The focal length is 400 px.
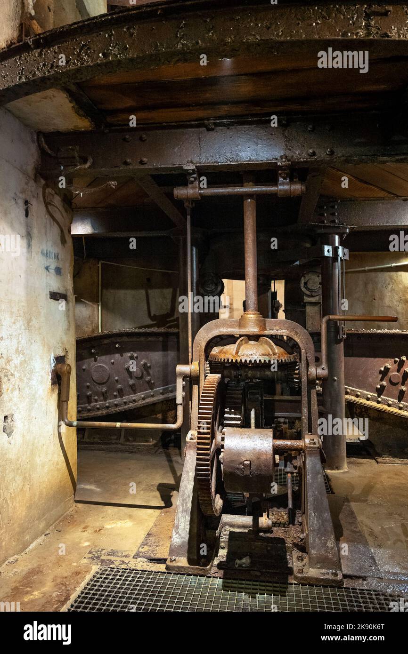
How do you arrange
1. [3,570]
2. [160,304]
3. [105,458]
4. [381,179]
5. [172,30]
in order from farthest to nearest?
[160,304] → [105,458] → [381,179] → [3,570] → [172,30]

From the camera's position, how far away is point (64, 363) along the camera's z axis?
11.2 ft

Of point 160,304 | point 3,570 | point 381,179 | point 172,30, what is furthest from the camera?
point 160,304

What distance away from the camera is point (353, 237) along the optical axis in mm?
5234

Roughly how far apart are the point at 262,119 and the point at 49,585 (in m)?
3.35

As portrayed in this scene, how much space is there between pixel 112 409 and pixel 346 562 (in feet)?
11.0

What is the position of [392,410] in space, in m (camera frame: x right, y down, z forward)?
(2.17, 0.97, 4.63)

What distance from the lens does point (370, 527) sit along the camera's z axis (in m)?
3.11

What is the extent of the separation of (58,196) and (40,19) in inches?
47.2

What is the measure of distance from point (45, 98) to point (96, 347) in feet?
10.4

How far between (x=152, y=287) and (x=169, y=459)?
11.1ft

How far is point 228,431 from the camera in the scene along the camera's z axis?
2.38 metres

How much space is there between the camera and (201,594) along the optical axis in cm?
226

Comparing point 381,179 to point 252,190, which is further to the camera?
point 381,179

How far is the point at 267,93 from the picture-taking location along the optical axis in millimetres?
2598

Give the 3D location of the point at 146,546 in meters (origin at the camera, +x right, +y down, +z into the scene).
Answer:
(-0.40, 1.53, 2.81)

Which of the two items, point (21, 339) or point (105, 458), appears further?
point (105, 458)

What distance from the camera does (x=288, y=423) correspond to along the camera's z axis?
3725mm

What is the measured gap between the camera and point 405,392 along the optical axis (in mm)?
4633

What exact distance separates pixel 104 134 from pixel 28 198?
0.75m

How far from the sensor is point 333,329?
434 cm

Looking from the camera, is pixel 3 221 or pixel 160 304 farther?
pixel 160 304

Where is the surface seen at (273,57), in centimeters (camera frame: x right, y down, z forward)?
(39, -150, 223)
